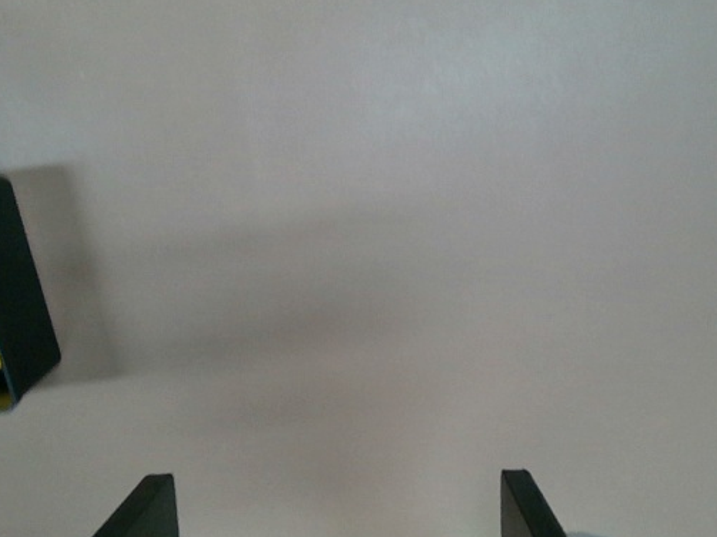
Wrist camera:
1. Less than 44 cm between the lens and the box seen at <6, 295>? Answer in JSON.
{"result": false}
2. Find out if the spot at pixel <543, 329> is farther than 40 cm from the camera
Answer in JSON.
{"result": true}
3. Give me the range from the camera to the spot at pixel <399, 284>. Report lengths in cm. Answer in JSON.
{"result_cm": 61.4}
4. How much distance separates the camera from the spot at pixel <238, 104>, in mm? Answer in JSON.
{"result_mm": 580}
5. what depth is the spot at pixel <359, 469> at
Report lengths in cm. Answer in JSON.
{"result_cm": 67.1}
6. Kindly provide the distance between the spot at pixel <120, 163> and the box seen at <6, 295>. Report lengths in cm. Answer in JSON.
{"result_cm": 17.7}
